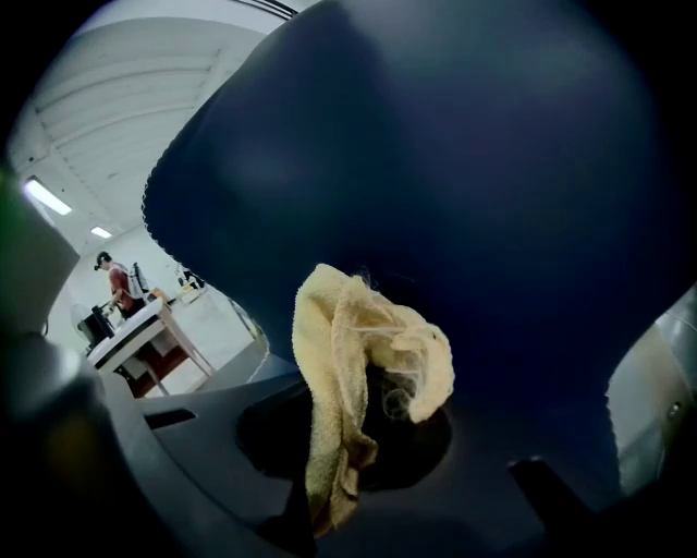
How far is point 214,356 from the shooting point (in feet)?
4.76

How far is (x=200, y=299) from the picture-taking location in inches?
118.90

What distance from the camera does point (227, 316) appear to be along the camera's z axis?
2.06 m

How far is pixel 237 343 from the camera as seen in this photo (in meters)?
1.54

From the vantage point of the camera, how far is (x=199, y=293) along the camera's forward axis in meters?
3.25

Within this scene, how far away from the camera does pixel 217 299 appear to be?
2.70 m

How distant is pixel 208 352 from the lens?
1532 millimetres
